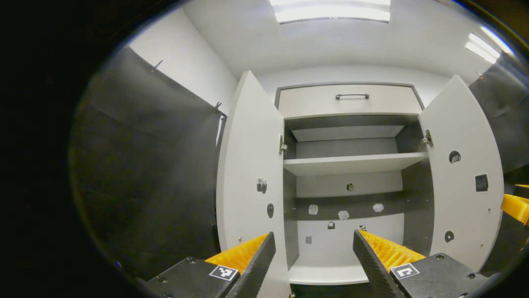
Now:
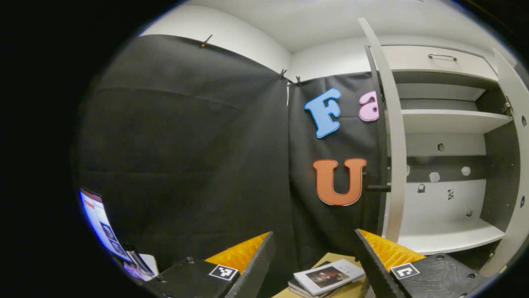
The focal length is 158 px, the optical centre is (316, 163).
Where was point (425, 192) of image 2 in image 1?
[335, 228]
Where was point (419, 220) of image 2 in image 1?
[332, 254]
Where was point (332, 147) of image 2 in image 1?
hidden
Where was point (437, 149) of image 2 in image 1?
[346, 190]
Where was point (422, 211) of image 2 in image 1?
[334, 246]
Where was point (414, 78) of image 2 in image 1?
[316, 123]
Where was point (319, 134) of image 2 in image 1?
hidden
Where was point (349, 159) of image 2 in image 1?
hidden
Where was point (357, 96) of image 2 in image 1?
hidden
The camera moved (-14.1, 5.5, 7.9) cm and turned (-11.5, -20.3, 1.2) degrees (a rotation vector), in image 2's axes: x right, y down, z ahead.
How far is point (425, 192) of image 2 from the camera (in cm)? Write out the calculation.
Match in image 1: (335, 228)
Lens distortion: too large to triangulate
Depth by eye ≈ 52.3 cm
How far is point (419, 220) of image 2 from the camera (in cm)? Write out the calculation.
Match in image 1: (332, 254)
Lens distortion: too large to triangulate
Depth by eye ≈ 52.4 cm
